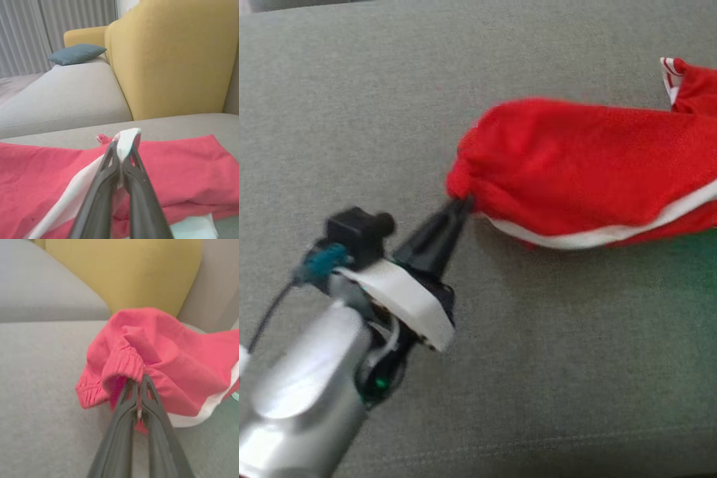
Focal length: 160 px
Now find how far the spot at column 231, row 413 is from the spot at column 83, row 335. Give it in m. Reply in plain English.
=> The segment joining the spot at column 83, row 335 and the spot at column 231, row 413 has a length of 0.323 m.
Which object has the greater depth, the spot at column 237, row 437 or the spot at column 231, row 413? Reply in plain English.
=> Of the spot at column 237, row 437 and the spot at column 231, row 413, the more distant from the viewpoint is the spot at column 231, row 413.
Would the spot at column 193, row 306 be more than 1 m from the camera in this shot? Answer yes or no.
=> No.
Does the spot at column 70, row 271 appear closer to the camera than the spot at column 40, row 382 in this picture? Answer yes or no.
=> No.
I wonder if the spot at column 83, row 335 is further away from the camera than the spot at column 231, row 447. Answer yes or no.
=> Yes.
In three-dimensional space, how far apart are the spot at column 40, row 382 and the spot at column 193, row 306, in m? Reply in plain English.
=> Going straight from the spot at column 40, row 382 to the spot at column 193, row 306 covers 0.744 m.
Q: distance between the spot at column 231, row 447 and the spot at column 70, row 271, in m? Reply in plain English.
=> The 3D distance between the spot at column 231, row 447 and the spot at column 70, row 271 comes to 1.115 m.
